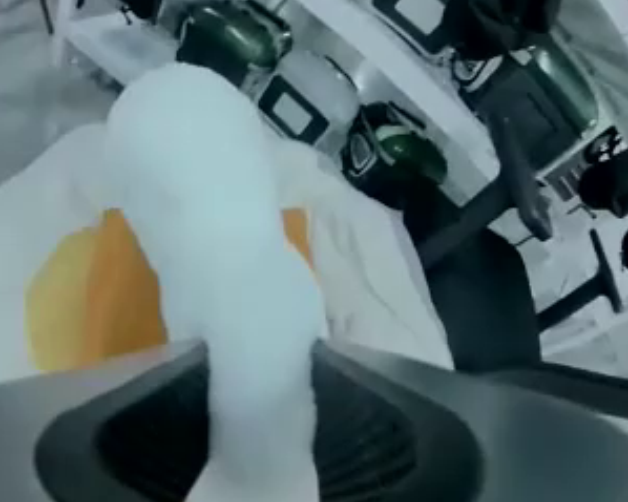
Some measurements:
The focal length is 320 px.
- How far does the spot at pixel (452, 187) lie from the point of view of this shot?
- 1193 millimetres
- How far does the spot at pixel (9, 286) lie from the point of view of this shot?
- 373 millimetres
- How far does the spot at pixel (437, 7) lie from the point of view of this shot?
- 596 millimetres
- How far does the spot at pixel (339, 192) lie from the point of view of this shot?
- 644 millimetres
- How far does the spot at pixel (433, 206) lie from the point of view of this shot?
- 692 millimetres
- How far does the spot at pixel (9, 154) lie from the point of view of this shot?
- 562 millimetres
